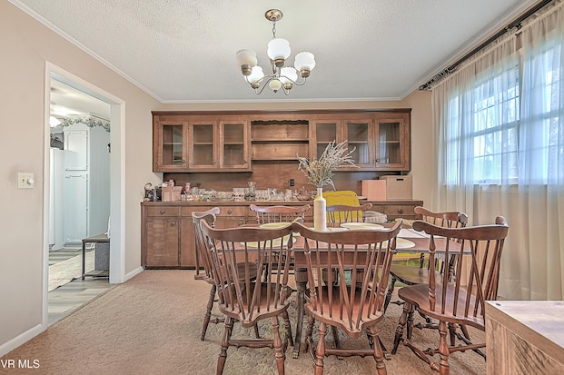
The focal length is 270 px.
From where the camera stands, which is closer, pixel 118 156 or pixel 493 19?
pixel 493 19

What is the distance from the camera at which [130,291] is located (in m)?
2.97

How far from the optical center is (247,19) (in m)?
2.19

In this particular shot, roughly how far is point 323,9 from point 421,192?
2.74m

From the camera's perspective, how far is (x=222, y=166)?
13.3 feet

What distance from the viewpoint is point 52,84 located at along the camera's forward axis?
341 cm

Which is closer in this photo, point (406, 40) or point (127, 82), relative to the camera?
point (406, 40)

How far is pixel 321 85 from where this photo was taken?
365 centimetres

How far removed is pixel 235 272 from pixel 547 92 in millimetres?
2496

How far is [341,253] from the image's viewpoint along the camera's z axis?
140 cm

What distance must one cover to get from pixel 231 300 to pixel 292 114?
315 cm

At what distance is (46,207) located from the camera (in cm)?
220

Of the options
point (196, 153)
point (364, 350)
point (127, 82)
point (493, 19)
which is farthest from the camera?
point (196, 153)

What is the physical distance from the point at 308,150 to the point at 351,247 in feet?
9.01

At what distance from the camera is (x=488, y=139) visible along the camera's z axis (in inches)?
97.9

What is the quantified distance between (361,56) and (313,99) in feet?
4.53

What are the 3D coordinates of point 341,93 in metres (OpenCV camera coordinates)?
(0.87, -1.39, 3.96)

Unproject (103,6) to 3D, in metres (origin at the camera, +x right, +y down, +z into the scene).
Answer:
(-1.36, -1.37, 2.05)

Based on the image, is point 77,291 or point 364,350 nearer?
point 364,350

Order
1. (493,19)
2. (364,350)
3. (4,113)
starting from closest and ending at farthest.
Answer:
1. (364,350)
2. (4,113)
3. (493,19)

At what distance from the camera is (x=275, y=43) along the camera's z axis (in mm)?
1927

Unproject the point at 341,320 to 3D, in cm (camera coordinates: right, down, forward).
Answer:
(31, 68, 138)

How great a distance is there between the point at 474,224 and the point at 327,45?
2276mm
